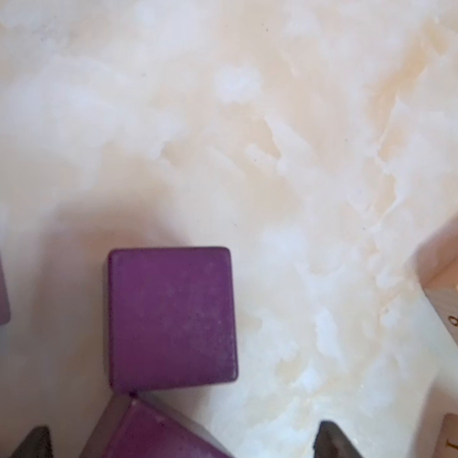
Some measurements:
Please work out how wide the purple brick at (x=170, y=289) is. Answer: 2.9 cm
